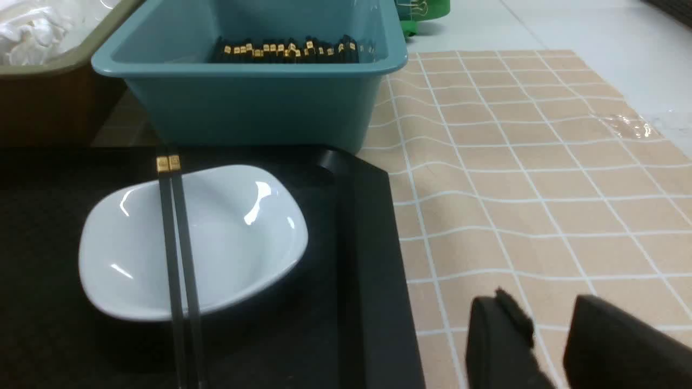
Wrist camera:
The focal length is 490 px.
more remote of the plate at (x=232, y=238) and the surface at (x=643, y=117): surface at (x=643, y=117)
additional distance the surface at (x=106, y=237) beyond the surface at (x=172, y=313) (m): 0.045
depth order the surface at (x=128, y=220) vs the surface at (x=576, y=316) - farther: surface at (x=128, y=220)
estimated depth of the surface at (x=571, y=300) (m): 0.293
